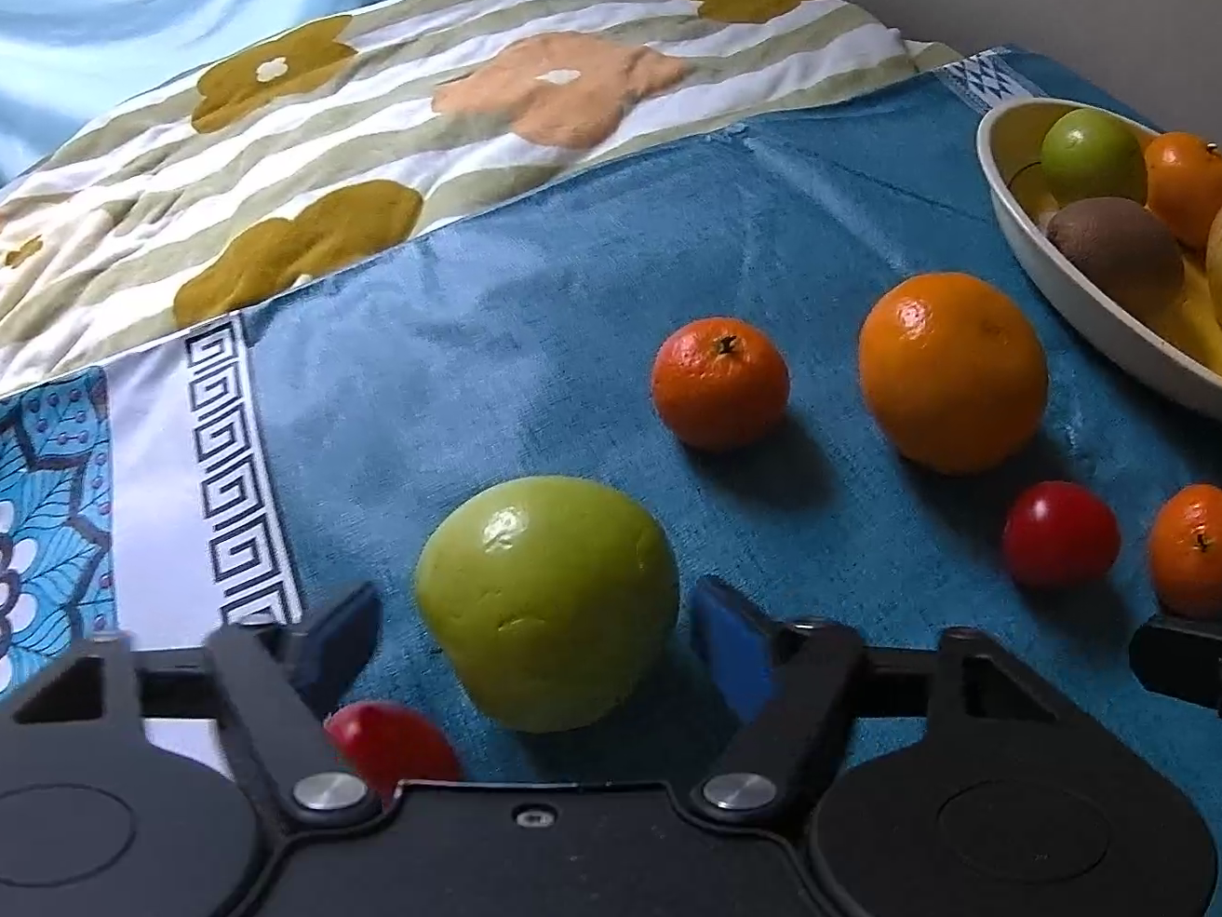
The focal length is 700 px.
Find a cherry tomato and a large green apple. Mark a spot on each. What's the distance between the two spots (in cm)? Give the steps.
Cherry tomato: at (1061, 538), depth ≈ 13.5 cm
Large green apple: at (544, 585), depth ≈ 11.9 cm
Gap across the image ≈ 12.9 cm
Depth gap = 13.5 - 11.9 = 1.6 cm
Straight-line distance = sqrt(gap across the image^2 + depth gap^2) = sqrt(12.9^2 + 1.6^2) = 13.0 cm
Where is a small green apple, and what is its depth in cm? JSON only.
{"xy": [1087, 155], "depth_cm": 19.8}
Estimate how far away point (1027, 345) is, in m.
0.152
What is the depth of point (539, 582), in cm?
12.0
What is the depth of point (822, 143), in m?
0.281
